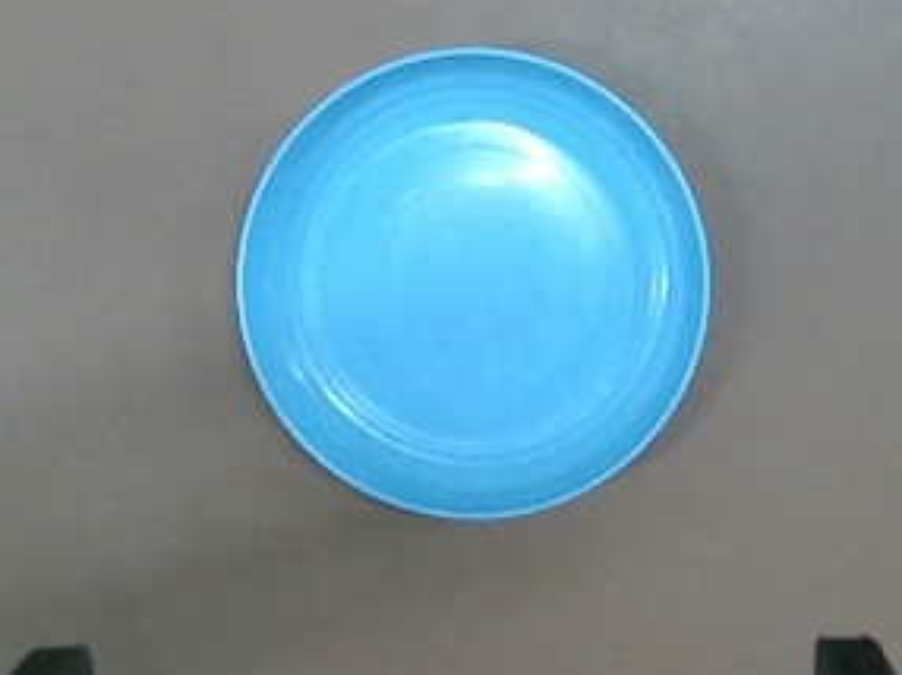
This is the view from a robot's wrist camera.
The plate at (471, 269): how wide?
[a] 6.1 cm
[b] 10.9 cm
[c] 3.4 cm
[d] 19.6 cm
-> d
